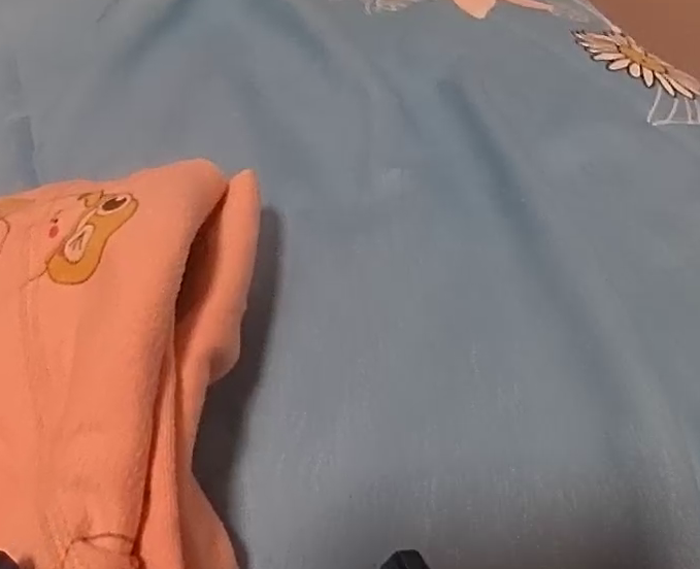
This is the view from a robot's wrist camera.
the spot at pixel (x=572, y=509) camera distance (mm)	135
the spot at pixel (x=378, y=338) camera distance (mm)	174
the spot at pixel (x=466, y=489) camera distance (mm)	142
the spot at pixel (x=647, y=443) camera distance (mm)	144
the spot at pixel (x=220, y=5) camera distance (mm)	336
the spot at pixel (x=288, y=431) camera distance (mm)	155
